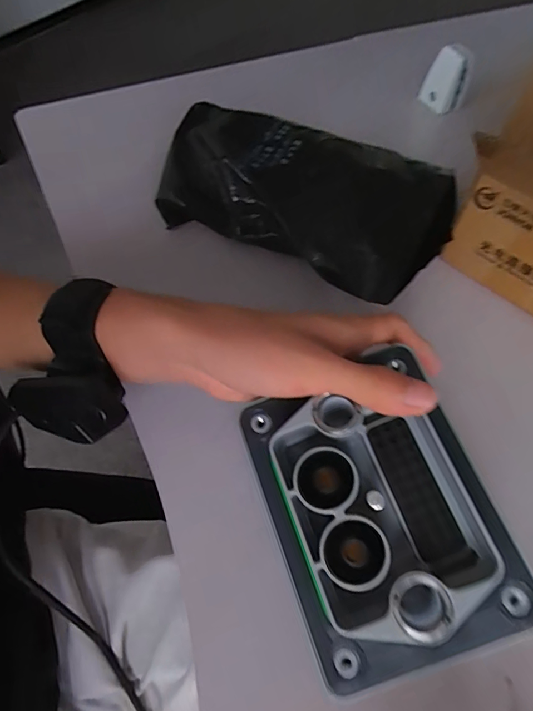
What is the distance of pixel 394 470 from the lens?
25.6cm

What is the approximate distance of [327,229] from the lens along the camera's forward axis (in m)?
0.342

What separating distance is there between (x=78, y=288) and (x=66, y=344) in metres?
0.033

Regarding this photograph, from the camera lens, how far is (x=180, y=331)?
0.225 m

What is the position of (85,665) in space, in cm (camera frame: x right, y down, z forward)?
(-12.8, 22.1, 31.2)

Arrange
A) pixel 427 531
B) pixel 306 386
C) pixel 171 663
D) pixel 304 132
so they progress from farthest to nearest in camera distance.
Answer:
pixel 304 132, pixel 171 663, pixel 427 531, pixel 306 386

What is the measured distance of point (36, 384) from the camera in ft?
0.836

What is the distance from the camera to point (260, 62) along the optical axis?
56.9cm

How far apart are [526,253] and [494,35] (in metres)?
0.539

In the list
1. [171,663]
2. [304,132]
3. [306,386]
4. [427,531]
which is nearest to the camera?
[306,386]

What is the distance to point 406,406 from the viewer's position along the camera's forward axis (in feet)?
0.665

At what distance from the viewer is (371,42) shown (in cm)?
61.3

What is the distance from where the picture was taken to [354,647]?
21.1 centimetres

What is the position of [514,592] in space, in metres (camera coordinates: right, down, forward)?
(0.118, 0.113, 0.208)

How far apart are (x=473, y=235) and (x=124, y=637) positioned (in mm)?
412

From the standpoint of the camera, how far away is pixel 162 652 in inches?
12.66

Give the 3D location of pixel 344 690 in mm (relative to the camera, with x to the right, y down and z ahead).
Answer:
(37, 158, 207)

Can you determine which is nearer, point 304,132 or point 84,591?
point 84,591

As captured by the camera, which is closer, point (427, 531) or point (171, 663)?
point (427, 531)

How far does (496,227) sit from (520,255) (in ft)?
0.095

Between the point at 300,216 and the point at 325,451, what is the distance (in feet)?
0.689

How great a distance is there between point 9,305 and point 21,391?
0.190 ft

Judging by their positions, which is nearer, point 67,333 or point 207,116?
point 67,333
